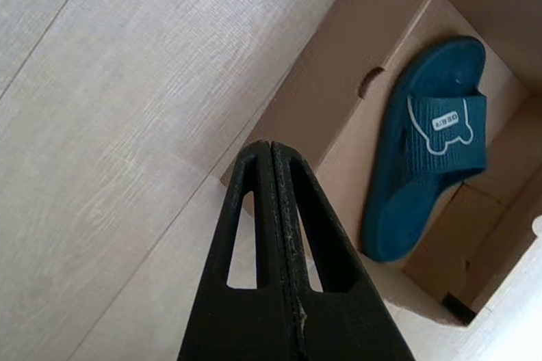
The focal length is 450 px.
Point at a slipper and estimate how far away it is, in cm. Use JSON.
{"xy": [432, 134], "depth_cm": 48.0}
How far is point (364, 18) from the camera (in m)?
0.381
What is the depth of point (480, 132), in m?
0.494
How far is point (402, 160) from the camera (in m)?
0.492
